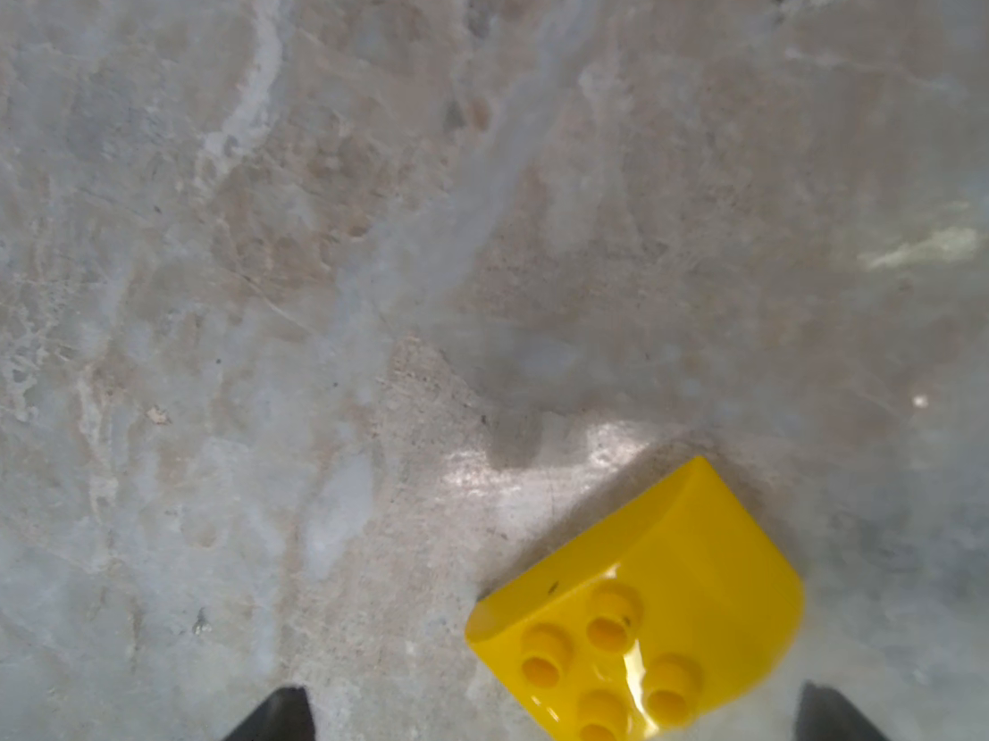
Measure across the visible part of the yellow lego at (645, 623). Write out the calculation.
Actual size ≈ 5.5 cm
Endpoints: (523, 706), (770, 540)
Size in the image = √((770 − 523)² + (706 − 540)²) = 298 px
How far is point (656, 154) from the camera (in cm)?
9.4
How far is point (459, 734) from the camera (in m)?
0.153
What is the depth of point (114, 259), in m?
0.130
